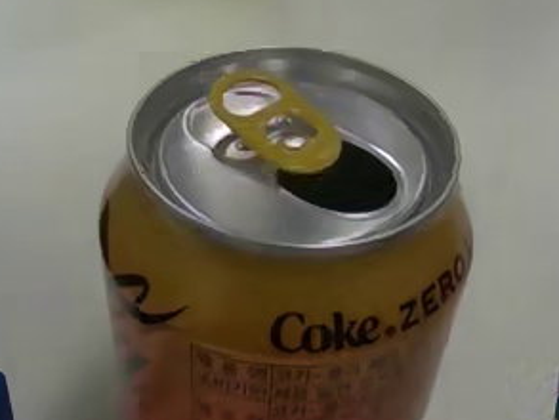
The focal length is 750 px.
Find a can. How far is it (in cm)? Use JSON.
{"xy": [283, 285], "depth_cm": 10.7}
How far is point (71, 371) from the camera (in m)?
0.23
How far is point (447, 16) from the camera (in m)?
0.43
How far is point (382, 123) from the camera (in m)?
0.13
